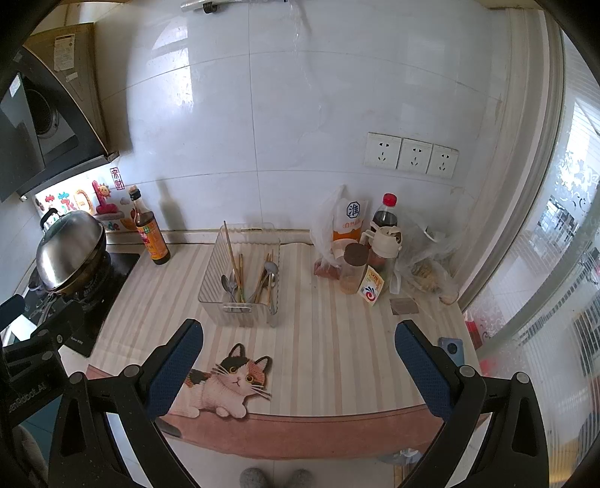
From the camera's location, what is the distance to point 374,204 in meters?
0.597

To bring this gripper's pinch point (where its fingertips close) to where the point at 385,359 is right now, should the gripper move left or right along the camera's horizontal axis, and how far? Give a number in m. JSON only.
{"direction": "right", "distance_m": 0.175}

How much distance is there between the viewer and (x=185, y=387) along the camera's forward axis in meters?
0.365

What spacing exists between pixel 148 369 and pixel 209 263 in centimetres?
43.4

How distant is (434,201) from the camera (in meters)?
0.577

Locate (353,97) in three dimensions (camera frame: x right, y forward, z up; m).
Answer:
(0.111, 0.406, 0.337)

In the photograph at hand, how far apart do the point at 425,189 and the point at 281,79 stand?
18.03 inches

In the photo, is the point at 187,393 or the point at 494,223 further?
the point at 494,223

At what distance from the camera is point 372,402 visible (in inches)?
14.11

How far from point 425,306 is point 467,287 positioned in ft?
0.681

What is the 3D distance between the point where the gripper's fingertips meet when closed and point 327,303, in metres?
0.413

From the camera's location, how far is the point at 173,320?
1.573 feet

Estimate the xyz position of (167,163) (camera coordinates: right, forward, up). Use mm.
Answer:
(-359, 505, 240)

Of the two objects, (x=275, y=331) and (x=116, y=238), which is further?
(x=116, y=238)

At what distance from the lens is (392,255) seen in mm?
465

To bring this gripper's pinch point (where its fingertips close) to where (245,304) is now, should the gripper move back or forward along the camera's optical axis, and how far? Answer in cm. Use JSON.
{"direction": "forward", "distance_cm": 28.6}

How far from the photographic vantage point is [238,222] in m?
0.647

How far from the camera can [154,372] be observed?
0.064 metres

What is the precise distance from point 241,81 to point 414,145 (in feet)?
1.402

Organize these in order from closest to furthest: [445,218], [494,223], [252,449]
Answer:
[252,449] → [494,223] → [445,218]

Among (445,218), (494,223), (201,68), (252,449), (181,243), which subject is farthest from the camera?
(181,243)

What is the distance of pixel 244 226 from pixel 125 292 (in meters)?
0.421

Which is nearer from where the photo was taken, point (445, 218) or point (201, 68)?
point (201, 68)

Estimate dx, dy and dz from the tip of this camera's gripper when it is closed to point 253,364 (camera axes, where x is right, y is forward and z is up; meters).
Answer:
(-0.097, 0.288, -0.186)

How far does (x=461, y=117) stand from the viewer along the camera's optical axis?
397mm

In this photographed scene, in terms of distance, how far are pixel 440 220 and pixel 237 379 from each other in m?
0.698

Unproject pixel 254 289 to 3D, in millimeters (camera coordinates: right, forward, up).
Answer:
(-118, 558, -89)
